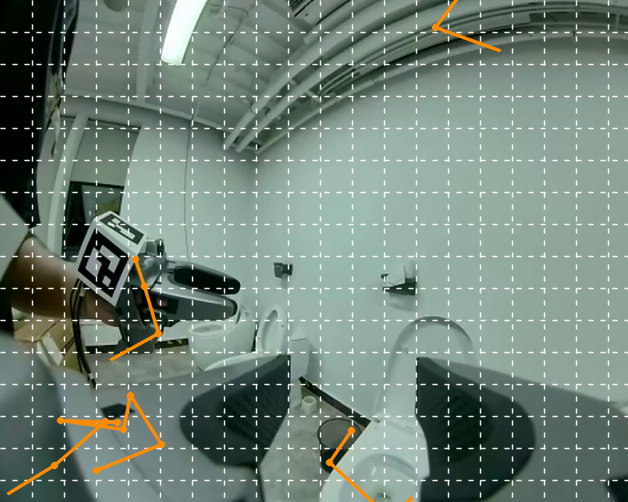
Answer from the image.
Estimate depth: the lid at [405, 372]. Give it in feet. 2.3 feet
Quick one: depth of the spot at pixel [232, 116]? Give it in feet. 7.3 feet
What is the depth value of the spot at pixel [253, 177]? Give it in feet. 9.1 feet
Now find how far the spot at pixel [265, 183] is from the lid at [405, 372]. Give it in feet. 7.9 feet
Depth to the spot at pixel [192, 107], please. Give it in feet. 6.3 feet
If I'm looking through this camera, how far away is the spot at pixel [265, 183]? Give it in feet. 7.9 feet
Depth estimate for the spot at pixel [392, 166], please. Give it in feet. 3.6 feet
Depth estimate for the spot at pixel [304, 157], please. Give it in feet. 6.0 feet
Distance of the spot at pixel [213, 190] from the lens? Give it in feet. 8.1 feet
